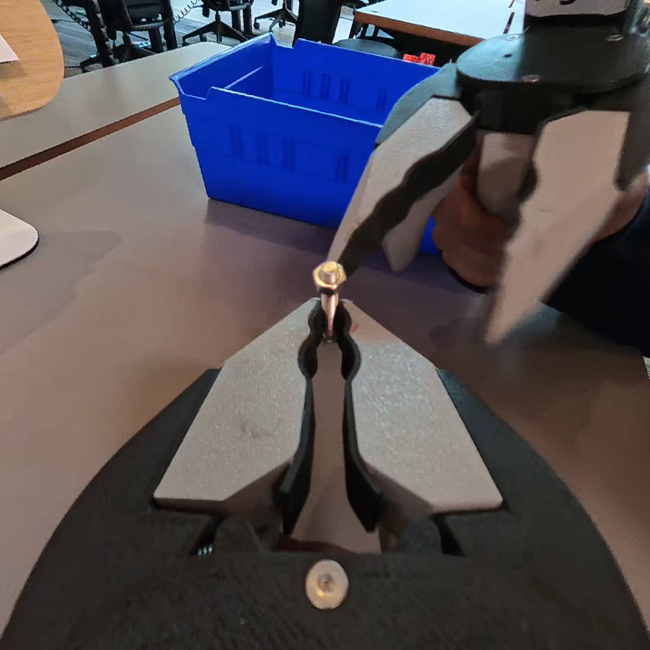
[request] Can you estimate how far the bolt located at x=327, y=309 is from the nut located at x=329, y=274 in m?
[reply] 0.014
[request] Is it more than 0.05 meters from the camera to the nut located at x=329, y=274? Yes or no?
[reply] Yes
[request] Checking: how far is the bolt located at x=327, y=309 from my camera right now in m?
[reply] 0.125
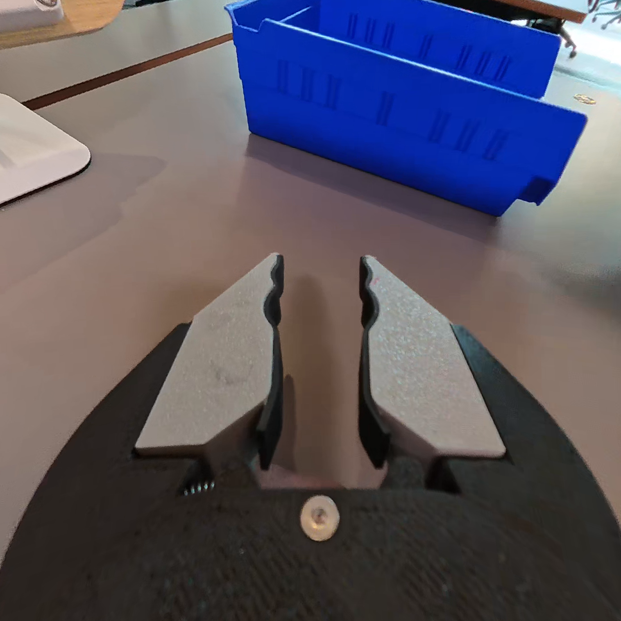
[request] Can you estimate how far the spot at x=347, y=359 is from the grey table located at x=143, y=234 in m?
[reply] 0.171
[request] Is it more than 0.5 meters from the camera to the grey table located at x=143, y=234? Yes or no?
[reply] No
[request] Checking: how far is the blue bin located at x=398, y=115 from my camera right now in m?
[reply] 0.256
